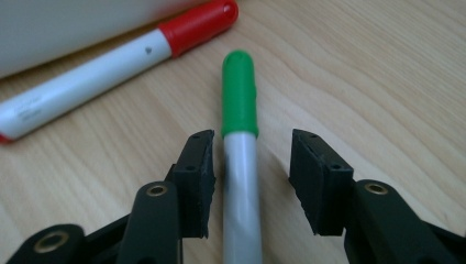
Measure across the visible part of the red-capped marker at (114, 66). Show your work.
Actual size ≈ 1.4 cm
Edge pixels: (108, 53), (122, 81)
Size in the image = √((122 − 108)² + (81 − 53)²) = 31 px
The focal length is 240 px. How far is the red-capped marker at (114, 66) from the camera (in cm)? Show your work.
Distance from the camera = focal length × actual size / size in the image = 240 × 1.4 / 31 = 10.8 cm
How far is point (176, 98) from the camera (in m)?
0.12
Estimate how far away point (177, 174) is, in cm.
6.7
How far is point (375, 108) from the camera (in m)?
0.13
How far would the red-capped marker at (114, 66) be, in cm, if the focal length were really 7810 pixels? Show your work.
Distance from the camera = focal length × actual size / size in the image = 7810 × 1.4 / 31 = 352.7 cm
